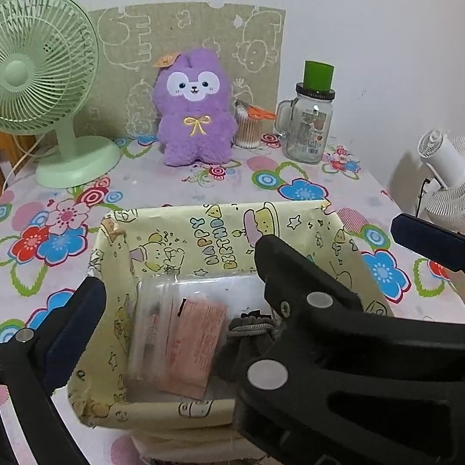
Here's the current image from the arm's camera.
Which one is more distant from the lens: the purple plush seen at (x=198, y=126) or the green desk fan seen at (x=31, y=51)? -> purple plush
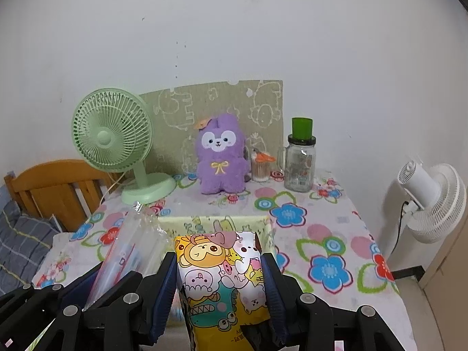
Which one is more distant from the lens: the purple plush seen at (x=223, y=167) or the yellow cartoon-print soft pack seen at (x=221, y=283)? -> purple plush
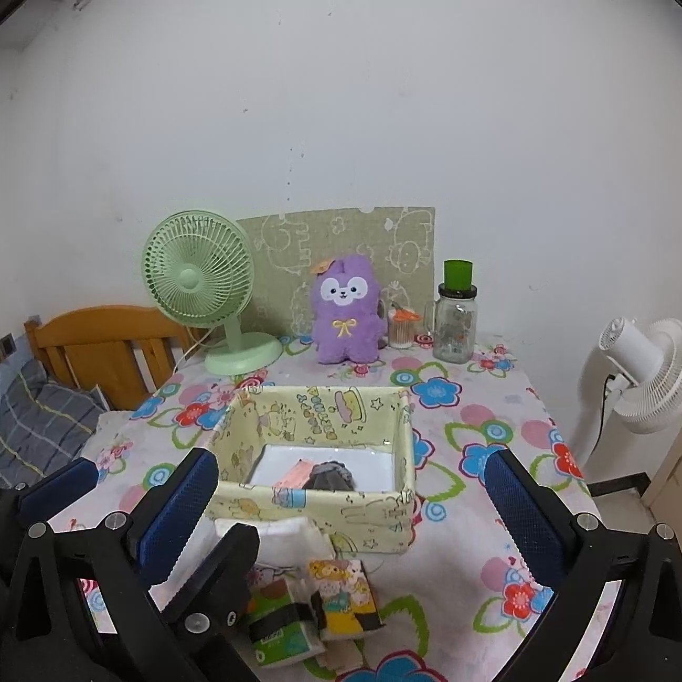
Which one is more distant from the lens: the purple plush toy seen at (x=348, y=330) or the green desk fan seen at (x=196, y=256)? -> purple plush toy
